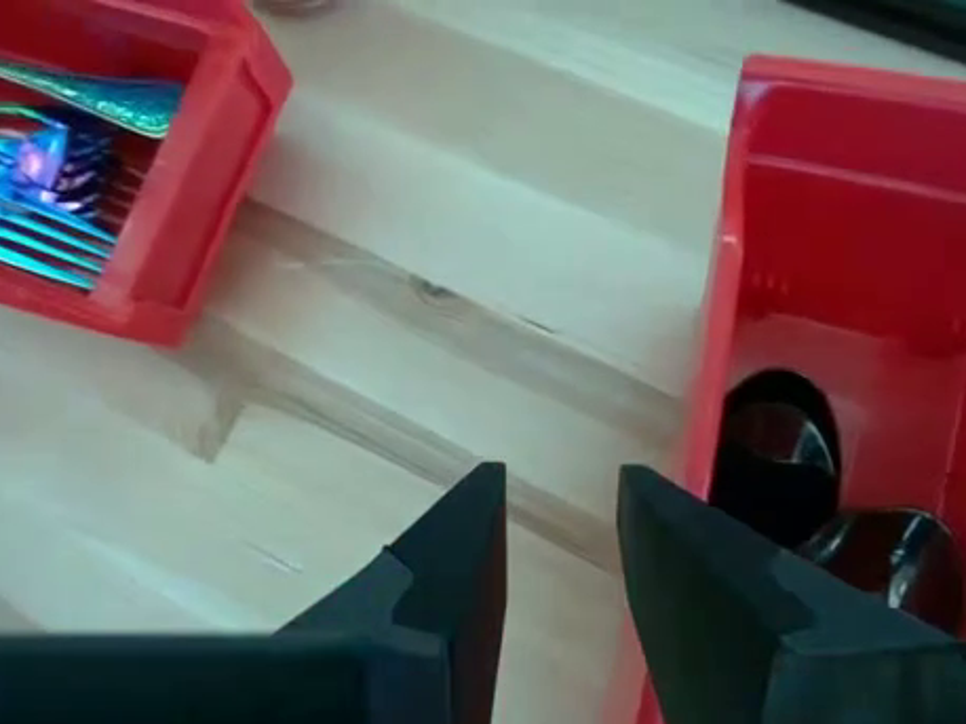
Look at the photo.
(1) Advancing 10 cm: do the gripper fingertips stop short of the long red bin at (950, 256)?
Solution: No
(2) To get the handle at (138, 104) to the long red bin at (950, 256), which way does it have to go in the frame: down or up?
Solution: Down
(3) Is the handle at (138, 104) closer to the camera than the long red bin at (950, 256)? Answer closer if so, farther if not.
Solution: Farther
(4) Given the long red bin at (950, 256), is the handle at (138, 104) left or right of it in the image?
Solution: Left
